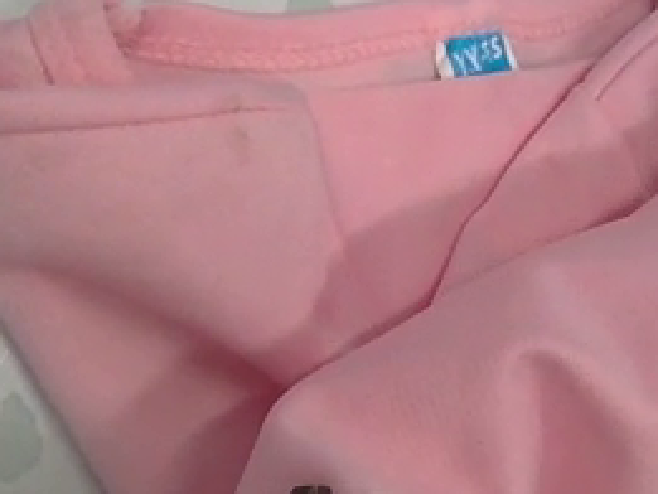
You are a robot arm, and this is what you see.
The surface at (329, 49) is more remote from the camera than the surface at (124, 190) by 5.5 centimeters.
